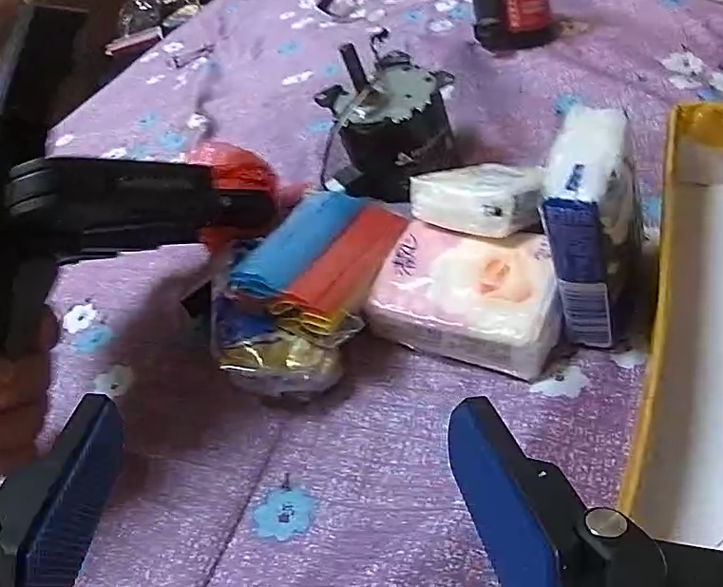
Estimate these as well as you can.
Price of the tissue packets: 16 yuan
(1) Can you tell how far the spot at (242, 165) is from the camera? A rough figure will do.
Solution: around 302 mm
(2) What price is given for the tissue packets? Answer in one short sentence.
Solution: The tissue packets are priced at 16 yuan.
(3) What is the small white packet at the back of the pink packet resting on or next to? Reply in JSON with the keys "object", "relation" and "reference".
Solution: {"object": "small white packet", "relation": "next to", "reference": "pink packet"}
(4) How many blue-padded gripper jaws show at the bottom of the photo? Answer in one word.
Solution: Two
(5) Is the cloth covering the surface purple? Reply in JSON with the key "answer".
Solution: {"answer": "yes"}
